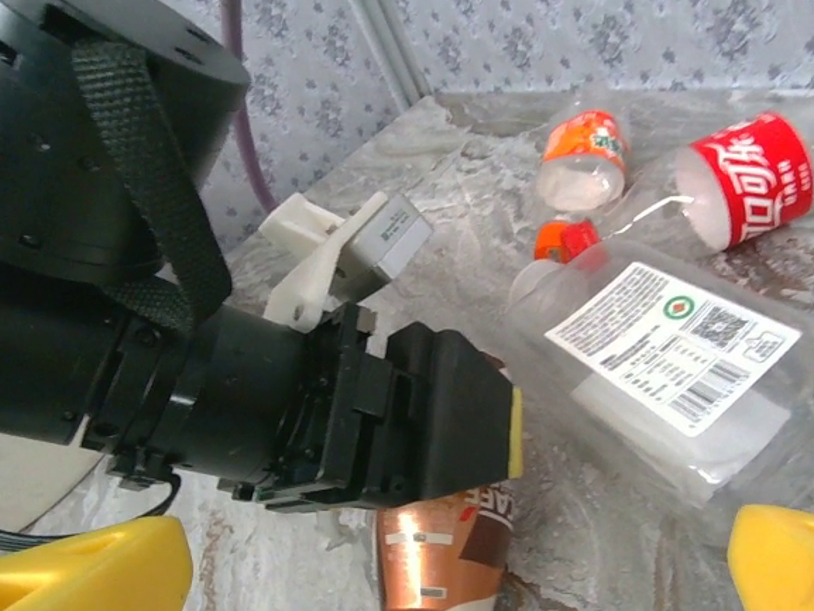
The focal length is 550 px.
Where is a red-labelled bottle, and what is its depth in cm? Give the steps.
Position in the image: (741, 175)
Edges: (740, 123), (783, 224)
Size in pixels = sqrt((783 - 740)^2 + (224 - 123)^2) = 110 px
Physical size: about 5.9 cm
Depth = focal length * physical size / size in pixels = 550 * 5.9 / 110 = 29.5 cm
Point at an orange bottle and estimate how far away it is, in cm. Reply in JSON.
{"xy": [586, 151], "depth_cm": 35.9}
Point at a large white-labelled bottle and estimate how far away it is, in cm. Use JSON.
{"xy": [691, 373], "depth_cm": 21.2}
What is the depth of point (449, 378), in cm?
18.8
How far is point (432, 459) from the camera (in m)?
0.177
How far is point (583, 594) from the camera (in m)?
0.219
